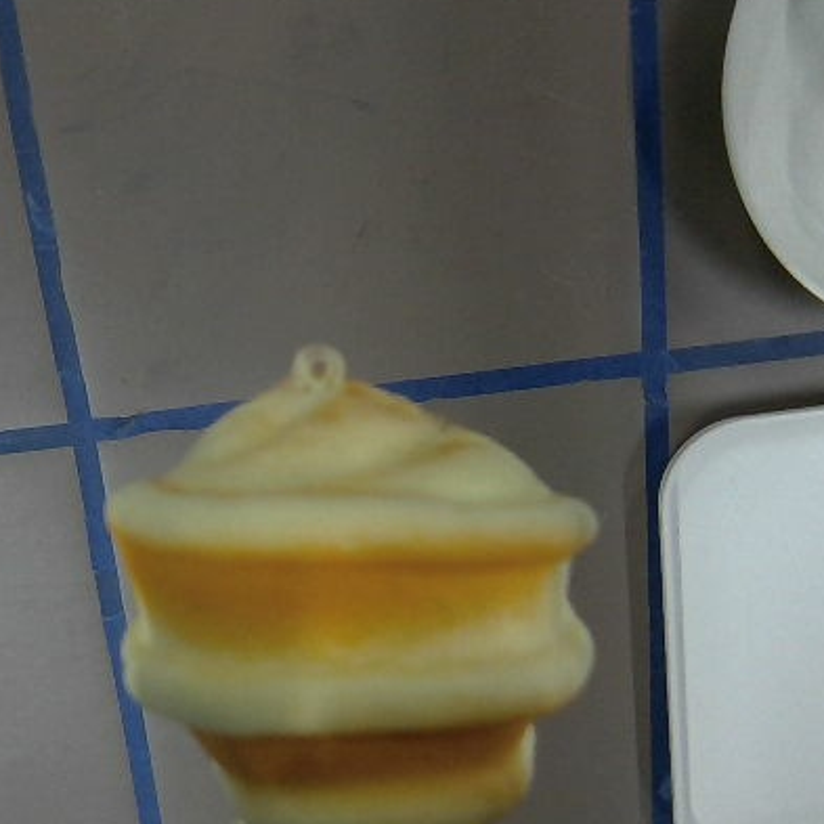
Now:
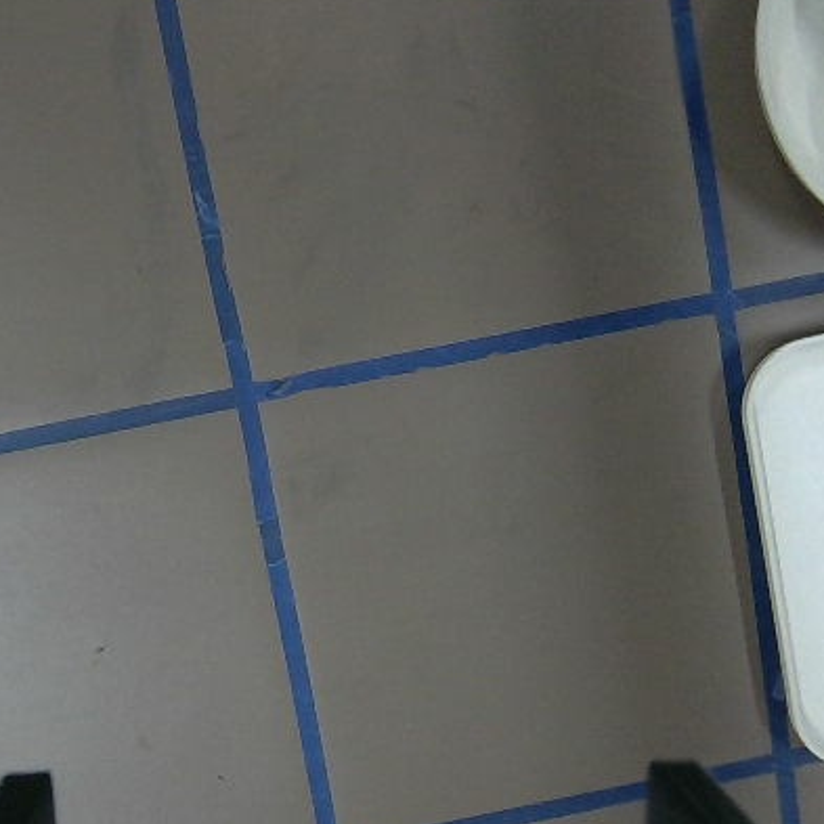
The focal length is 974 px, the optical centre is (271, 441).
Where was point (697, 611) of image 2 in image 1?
[585, 699]
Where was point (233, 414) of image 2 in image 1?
[68, 452]
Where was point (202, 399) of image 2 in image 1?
[32, 433]
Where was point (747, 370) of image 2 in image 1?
[673, 445]
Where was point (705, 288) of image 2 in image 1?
[634, 346]
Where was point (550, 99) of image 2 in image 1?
[466, 105]
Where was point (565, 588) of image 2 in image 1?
hidden
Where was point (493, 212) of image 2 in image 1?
[385, 240]
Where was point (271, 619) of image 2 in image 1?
[106, 674]
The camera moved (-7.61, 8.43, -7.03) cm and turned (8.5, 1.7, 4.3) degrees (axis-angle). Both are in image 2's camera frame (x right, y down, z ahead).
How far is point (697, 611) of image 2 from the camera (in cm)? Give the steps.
Match in image 1: (585, 699)
Lens distortion: small
With the camera's turn undone = (585, 699) rotated by (-8.5, -1.7, -4.3) degrees = (593, 833)
Disparity in y = 833 - 611 = 222 px
Pixels from centre = 833 - 441 = 392 px
Depth = (focal length × move down - pixels from centre × move ahead) / disparity = (974 × 8.43 - 392 × (-7.03)) / 222 = (8210.82 - (-2755.76)) / 222 = 10966.58 / 222 = 49.4 cm
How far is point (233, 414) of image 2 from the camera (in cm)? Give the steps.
Match in image 1: (68, 452)
Lens distortion: small
With the camera's turn undone = (68, 452) rotated by (-8.5, -1.7, -4.3) degrees = (41, 615)
Disparity in y = 615 - 414 = 201 px
Pixels from centre = 615 - 441 = 174 px
Depth = (focal length × move down - pixels from centre × move ahead) / disparity = (974 × 8.43 - 174 × (-7.03)) / 201 = (8210.82 - (-1223.22)) / 201 = 9434.04 / 201 = 46.9 cm
